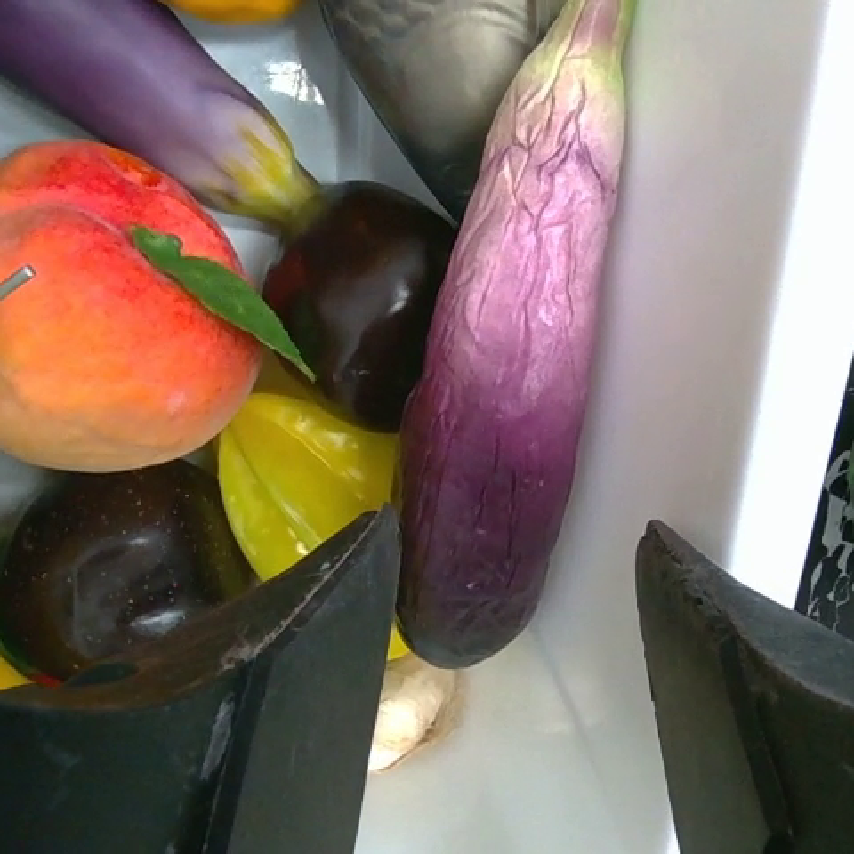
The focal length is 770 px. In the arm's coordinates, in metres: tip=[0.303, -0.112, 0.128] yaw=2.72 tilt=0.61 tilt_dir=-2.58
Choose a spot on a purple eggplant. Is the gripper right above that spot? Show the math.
Purple eggplant: pixel (491, 422)
Where the gripper would land: (478, 484)
Offset right in the image ≈ 0.003 m
Offset up in the image ≈ 0.015 m
Image right, in the arm's axes = (cos(yaw), sin(yaw)) = (cos(2.72), sin(2.72)) = (-0.912, 0.409)
Image up, in the arm's axes = (-sin(yaw), cos(yaw)) = (-0.409, -0.912)
Move = offset right × image right + offset up × image up = 0.003 × (-0.912, 0.409) + 0.015 × (-0.409, -0.912) = (-0.009, -0.012) m
Target = tip + move = (0.303, -0.112) + (-0.009, -0.012) = (0.294, -0.124) m
Length of the move = √((-0.009)² + (-0.012)²) = 0.015 m
Lined up (within 0.02 m)? 0.015 < 0.02, so yes
